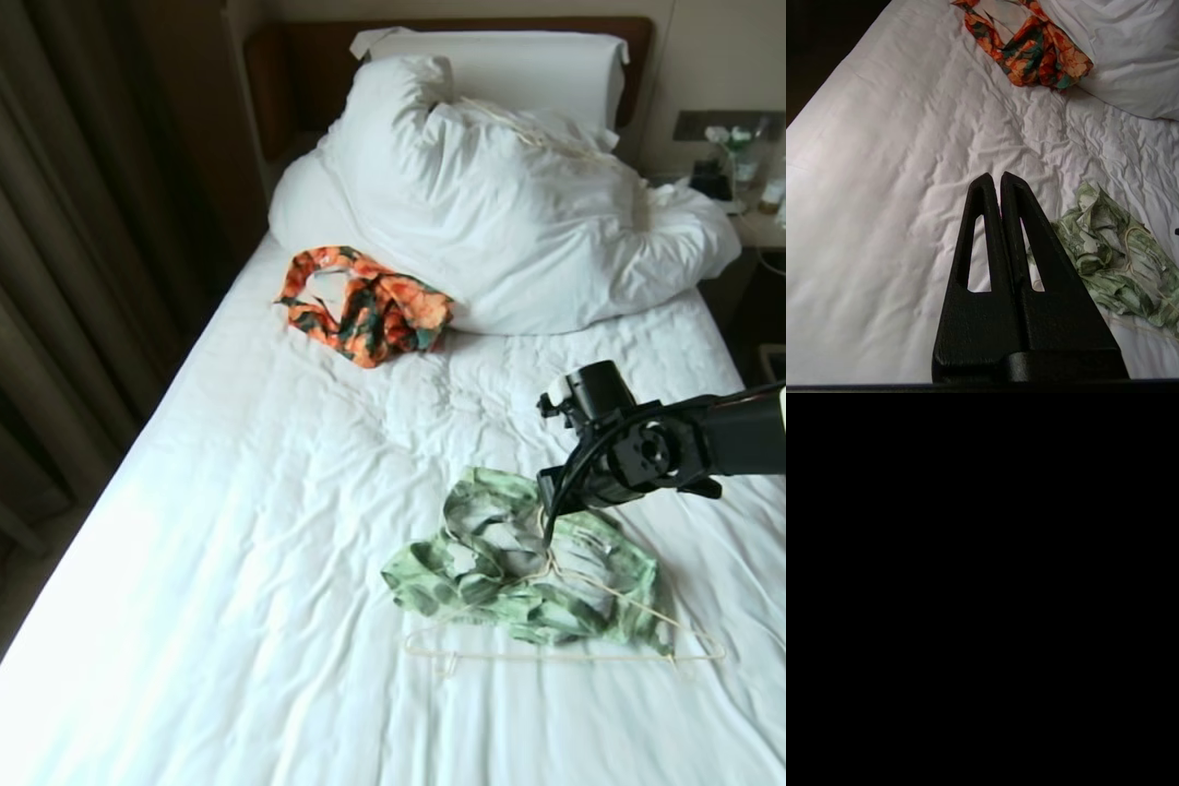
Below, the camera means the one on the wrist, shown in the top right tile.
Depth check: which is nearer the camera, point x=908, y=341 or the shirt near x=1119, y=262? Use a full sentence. Of point x=908, y=341 and the shirt near x=1119, y=262, the lower depth value goes to point x=908, y=341.
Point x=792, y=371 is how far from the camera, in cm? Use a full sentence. The distance from the camera to point x=792, y=371 is 47.0 cm.
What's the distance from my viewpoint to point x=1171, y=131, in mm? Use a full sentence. Along the camera's viewing axis, point x=1171, y=131 is 1168 mm out.
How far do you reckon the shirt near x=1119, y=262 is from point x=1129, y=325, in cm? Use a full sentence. Point x=1129, y=325 lies at a distance from the shirt near x=1119, y=262 of about 12.7 cm.
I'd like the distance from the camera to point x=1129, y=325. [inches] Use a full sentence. Point x=1129, y=325 has a depth from the camera of 28.5 in.
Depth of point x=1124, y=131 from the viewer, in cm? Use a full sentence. Point x=1124, y=131 appears at a camera distance of 108.2 cm.
